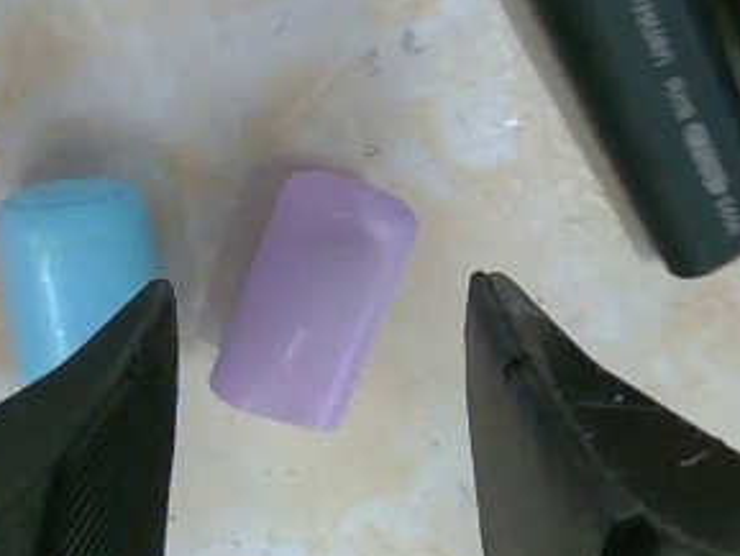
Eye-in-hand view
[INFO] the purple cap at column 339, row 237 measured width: 2.3 cm
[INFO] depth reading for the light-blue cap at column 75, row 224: 16.5 cm
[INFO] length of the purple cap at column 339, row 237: 4.1 cm
